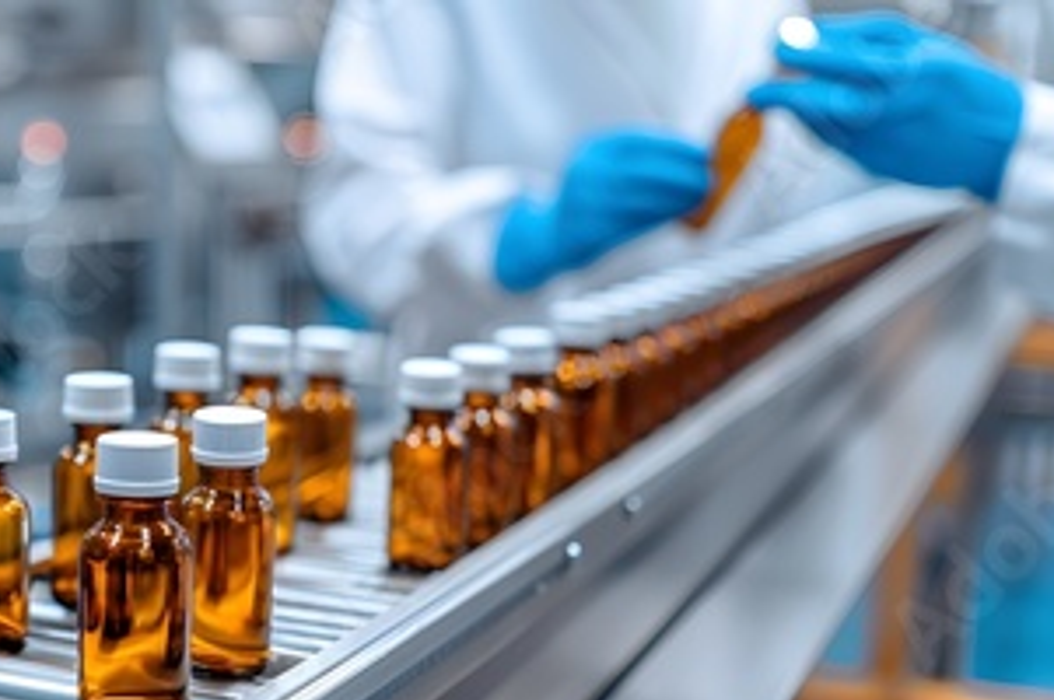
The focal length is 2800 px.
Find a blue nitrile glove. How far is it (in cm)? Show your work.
Pixel: (901, 99)
Opposite edges: (779, 54), (1013, 145)
Apparent size = sqrt((1013 - 779)**2 + (145 - 54)**2) = 251 px
Actual size ~ 13.1 cm
Distance = focal length * actual size / apparent size = 2800 * 13.1 / 251 = 146.1 cm
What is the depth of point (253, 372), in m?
1.09
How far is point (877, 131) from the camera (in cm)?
147.6
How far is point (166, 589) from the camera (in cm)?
86.9
